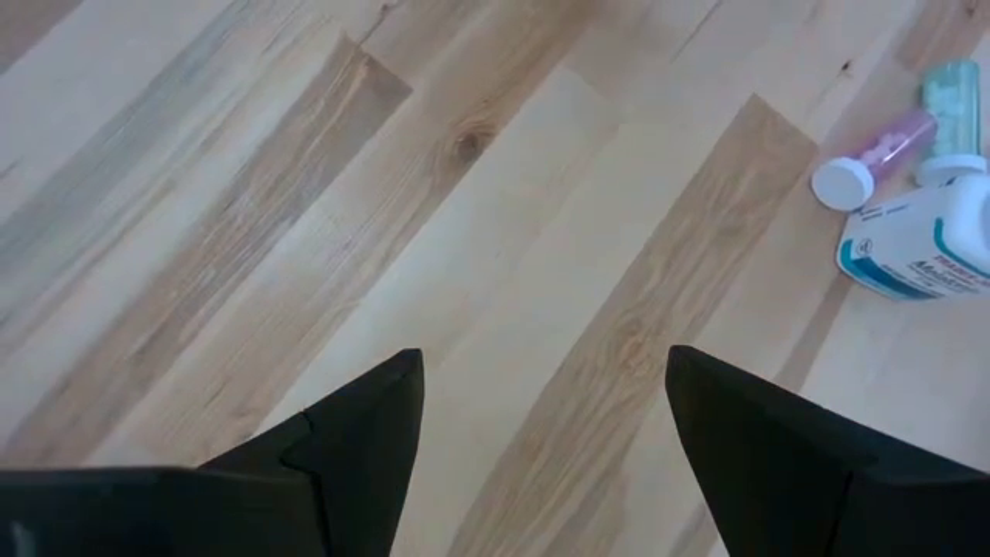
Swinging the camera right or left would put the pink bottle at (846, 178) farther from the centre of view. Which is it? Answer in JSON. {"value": "left"}
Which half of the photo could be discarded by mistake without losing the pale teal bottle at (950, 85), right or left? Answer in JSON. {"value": "left"}
